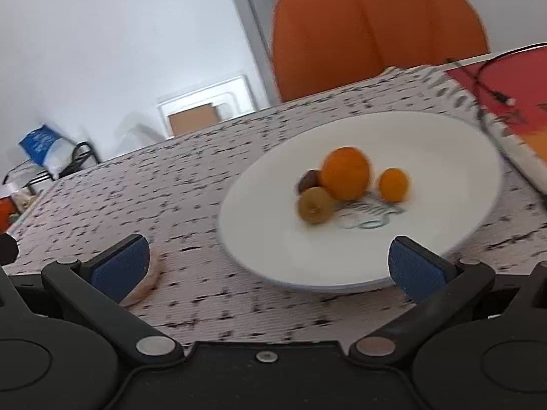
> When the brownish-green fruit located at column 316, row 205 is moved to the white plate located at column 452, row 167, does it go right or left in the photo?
Right.
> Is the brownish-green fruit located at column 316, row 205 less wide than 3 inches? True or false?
True.
